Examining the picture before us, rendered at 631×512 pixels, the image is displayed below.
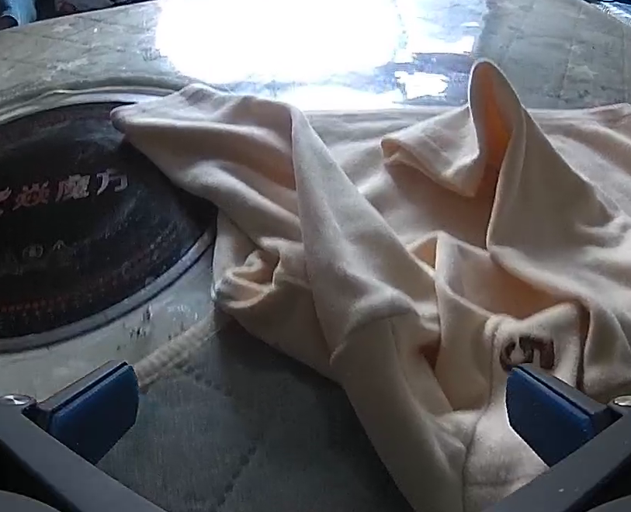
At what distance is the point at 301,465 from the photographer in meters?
0.199

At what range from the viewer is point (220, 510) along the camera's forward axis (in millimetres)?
185

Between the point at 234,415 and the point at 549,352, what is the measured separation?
0.119 metres

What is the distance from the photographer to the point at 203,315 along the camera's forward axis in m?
0.252

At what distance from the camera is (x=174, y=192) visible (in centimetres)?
32.5

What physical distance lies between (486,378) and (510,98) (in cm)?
14.9

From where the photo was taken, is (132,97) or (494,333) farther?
(132,97)

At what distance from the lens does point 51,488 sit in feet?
0.240

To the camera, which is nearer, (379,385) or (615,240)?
(379,385)

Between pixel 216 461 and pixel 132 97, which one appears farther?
pixel 132 97

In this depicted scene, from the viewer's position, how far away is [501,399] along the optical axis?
0.638 feet

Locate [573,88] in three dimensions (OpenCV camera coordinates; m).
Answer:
(0.215, -0.138, 0.430)

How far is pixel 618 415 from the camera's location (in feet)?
0.307

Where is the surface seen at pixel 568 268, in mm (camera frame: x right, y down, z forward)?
(118, 6, 251)

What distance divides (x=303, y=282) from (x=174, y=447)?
0.266 ft

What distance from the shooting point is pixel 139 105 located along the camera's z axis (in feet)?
1.206

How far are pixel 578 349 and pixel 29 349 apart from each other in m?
0.227

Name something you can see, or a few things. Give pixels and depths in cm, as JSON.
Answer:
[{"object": "cream garment", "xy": [476, 257], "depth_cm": 25.1}, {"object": "black hob", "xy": [34, 218], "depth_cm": 30.6}]
